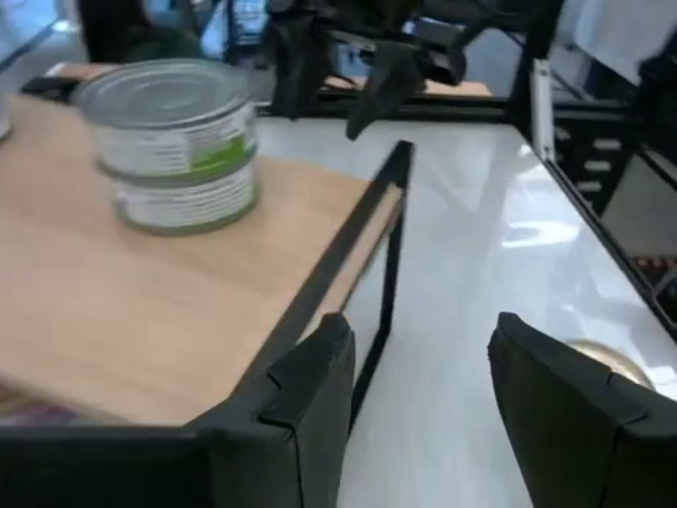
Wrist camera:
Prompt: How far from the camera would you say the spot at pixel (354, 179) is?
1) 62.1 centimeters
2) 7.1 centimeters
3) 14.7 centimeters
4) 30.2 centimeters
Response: 4) 30.2 centimeters

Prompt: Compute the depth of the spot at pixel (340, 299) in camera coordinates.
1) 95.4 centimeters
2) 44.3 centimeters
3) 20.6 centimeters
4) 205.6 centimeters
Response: 3) 20.6 centimeters

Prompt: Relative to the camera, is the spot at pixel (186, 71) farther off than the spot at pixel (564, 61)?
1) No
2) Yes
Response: 1) No

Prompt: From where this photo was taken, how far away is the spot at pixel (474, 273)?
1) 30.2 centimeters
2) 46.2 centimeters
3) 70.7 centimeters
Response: 2) 46.2 centimeters

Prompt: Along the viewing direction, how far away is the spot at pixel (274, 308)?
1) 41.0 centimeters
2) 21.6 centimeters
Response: 2) 21.6 centimeters

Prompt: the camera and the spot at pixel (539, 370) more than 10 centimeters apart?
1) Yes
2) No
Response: 2) No

